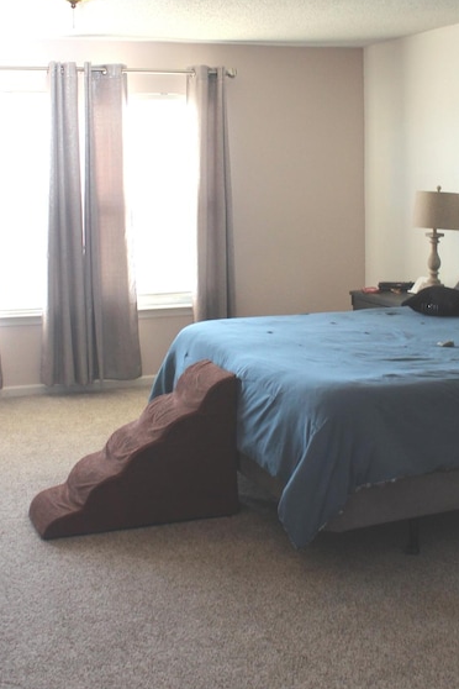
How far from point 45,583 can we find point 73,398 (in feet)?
9.84

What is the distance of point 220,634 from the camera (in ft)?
10.2

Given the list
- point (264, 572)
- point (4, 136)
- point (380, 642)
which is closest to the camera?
point (380, 642)

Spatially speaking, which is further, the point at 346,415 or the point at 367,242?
the point at 367,242

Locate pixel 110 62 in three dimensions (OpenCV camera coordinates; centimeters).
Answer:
(-84, -198, 650)

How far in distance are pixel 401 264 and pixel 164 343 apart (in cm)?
182

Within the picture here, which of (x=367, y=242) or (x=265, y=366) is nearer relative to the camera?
(x=265, y=366)

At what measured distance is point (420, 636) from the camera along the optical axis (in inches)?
120

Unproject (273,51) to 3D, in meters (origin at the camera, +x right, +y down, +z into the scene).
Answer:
(0.32, -2.15, 6.77)

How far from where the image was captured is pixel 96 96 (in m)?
6.38

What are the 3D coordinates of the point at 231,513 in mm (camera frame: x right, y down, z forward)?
(9, 719, 4122)

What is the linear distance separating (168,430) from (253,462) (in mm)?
405

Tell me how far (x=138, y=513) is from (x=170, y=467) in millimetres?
228

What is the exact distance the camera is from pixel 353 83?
6987 millimetres

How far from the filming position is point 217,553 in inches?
147

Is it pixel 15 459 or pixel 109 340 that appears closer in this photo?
pixel 15 459

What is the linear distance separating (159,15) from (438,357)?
108 inches

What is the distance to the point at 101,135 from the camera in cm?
641

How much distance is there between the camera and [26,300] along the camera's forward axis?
663 cm

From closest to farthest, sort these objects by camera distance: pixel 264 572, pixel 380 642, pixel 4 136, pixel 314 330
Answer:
pixel 380 642 < pixel 264 572 < pixel 314 330 < pixel 4 136

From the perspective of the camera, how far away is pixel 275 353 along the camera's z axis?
427 cm

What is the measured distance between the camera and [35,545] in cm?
388

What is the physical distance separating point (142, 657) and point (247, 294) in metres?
4.28
